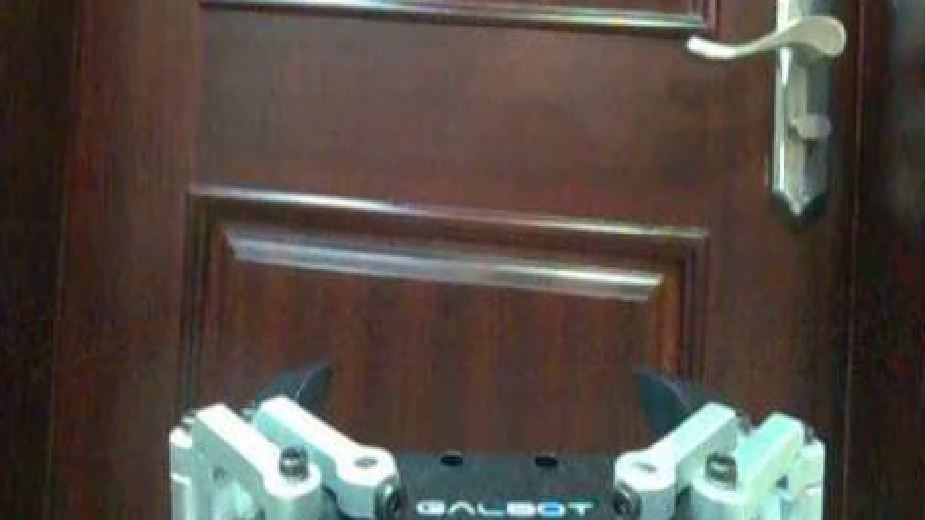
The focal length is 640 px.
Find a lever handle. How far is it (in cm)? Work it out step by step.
Position in the image: (817, 36)
Opposite edges: (699, 56), (844, 32)
Span in the image = √((844 - 699)² + (56 - 32)²) = 147 px
Actual span ≈ 10.9 cm
Depth = focal length × actual span / span in the image = 640 × 10.9 / 147 = 47.5 cm
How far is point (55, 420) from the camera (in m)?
0.557
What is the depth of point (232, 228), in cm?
55.7
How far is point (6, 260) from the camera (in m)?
0.503
